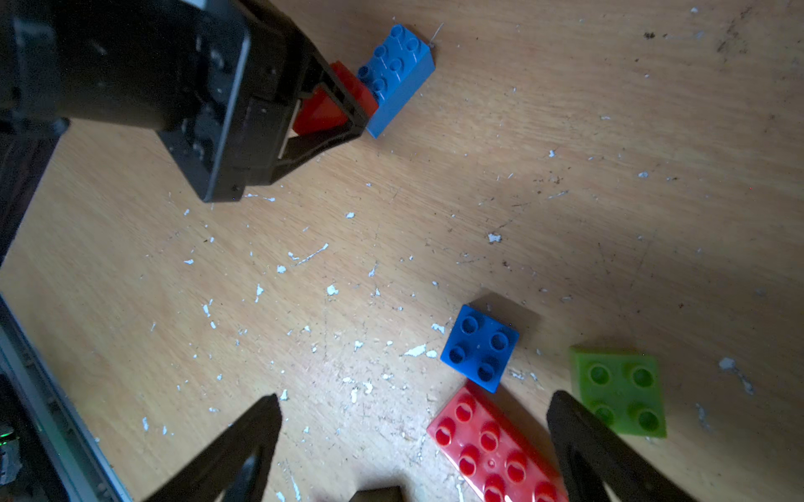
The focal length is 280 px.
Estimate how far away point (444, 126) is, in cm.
19.3
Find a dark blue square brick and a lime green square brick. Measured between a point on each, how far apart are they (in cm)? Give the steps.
Dark blue square brick: pixel (478, 347), depth ≈ 14.7 cm
Lime green square brick: pixel (619, 390), depth ≈ 12.6 cm
Gap across the image ≈ 5.8 cm
Depth gap = 14.7 - 12.6 = 2.1 cm
Total distance = √(gap across the image² + depth gap²) = √(5.8² + 2.1²) = 6.2 cm
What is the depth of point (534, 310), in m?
0.159
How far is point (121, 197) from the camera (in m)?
0.306
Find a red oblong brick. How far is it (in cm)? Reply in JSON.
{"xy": [496, 447], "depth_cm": 13.6}
